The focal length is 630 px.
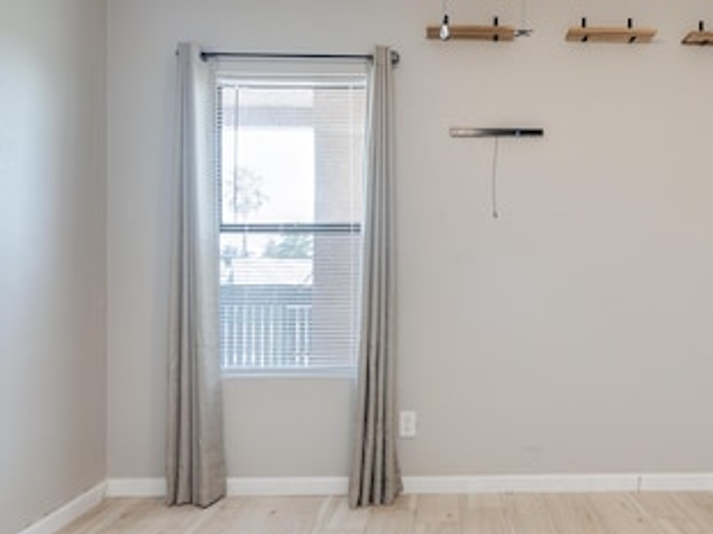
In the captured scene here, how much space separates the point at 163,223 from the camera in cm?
345

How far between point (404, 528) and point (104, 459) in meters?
1.60

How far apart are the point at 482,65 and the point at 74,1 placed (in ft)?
6.36

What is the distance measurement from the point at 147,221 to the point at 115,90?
0.68 m

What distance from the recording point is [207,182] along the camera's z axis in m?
3.33

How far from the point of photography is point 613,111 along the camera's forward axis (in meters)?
3.11

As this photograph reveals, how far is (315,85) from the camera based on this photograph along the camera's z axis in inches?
132

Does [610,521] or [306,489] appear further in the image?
[306,489]

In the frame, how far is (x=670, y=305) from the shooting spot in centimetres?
306

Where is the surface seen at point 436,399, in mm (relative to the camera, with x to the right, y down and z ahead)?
(436, 689, 3229)

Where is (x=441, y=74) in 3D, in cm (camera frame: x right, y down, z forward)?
(46, -100, 323)

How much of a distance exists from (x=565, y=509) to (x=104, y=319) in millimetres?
2483

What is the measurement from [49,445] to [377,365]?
1447 mm

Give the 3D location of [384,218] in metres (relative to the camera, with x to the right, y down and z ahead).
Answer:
(0.16, -0.24, 3.17)

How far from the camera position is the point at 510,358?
3181 mm

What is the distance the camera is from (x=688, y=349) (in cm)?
304

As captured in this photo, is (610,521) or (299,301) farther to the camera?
(299,301)

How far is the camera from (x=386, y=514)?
301cm

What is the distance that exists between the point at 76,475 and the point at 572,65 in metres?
3.14

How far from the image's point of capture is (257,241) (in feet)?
11.2
